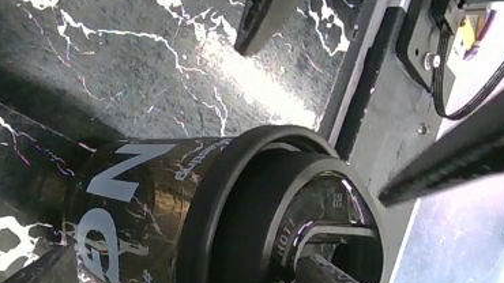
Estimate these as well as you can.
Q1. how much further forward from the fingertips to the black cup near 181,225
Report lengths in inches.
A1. Roughly 0.4in.

